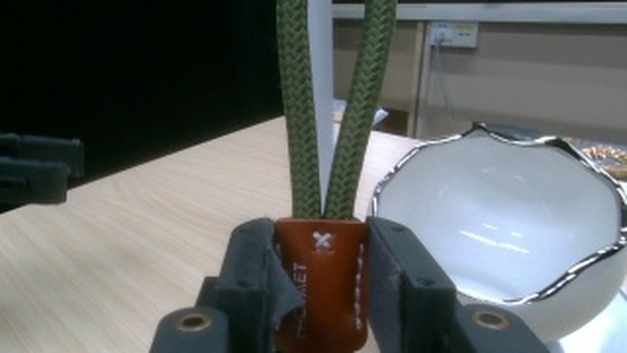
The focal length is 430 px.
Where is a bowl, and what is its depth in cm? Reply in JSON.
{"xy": [512, 208], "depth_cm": 27.3}
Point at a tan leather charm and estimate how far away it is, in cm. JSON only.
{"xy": [322, 244], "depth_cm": 8.6}
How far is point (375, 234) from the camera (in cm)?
8.9
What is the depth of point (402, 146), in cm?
56.6
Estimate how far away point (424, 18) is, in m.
1.562
